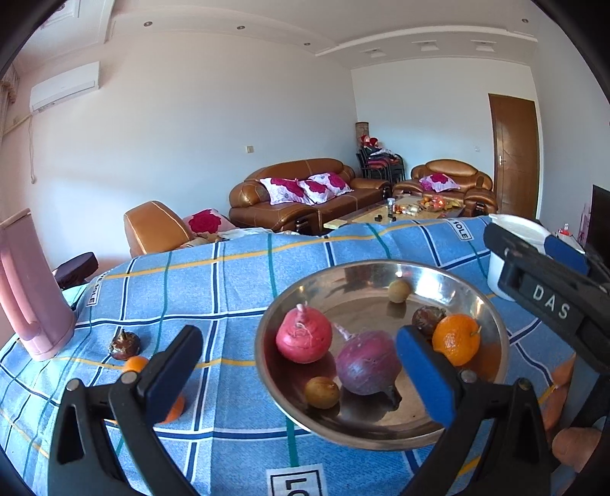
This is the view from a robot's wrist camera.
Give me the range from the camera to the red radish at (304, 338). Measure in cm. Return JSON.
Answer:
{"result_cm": 18.1}
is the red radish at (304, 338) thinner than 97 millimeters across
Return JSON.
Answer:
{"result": true}
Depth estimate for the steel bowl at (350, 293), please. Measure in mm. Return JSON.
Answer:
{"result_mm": 279}
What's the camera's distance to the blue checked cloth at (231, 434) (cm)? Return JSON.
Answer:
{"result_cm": 13.5}
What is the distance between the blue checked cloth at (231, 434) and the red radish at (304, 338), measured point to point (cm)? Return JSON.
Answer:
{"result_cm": 9.9}
